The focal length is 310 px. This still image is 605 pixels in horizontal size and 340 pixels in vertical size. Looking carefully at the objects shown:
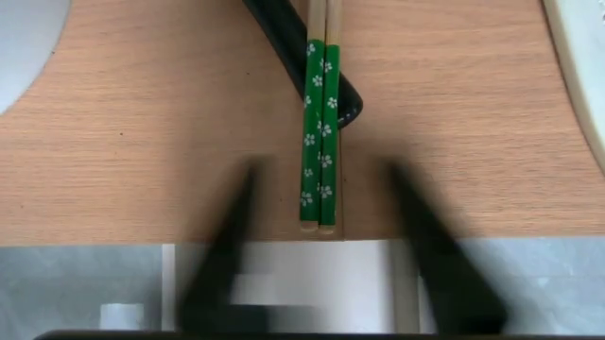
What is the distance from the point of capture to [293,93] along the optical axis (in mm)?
162

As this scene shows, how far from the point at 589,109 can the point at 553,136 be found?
18mm

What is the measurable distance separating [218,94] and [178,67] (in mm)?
28

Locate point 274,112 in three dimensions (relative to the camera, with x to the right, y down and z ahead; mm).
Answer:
(-14, -30, 161)

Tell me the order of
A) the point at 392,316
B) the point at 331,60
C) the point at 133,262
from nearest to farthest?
the point at 331,60, the point at 392,316, the point at 133,262

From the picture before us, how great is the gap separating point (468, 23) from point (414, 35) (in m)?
0.03

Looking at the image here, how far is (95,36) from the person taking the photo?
0.552 ft

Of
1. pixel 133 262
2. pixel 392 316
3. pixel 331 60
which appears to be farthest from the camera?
pixel 133 262

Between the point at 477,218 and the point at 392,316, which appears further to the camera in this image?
the point at 392,316

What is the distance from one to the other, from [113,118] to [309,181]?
4.67 inches

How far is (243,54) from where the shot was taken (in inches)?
6.55

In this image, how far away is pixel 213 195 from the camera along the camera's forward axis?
0.16m

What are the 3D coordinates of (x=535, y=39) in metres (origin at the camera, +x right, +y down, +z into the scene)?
(0.118, -0.066, 0.154)

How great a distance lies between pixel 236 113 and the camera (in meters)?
0.16

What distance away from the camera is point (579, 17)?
15.0 cm

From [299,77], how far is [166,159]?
0.263 ft

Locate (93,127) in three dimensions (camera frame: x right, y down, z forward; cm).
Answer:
(-11.2, -2.3, 16.6)

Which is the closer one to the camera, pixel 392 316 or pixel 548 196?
pixel 548 196

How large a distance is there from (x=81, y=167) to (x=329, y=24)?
142 mm

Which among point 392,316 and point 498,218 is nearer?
point 498,218

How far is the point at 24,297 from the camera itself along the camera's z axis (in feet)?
3.18

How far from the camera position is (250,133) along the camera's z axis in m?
0.16

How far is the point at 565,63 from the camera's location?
0.15 meters
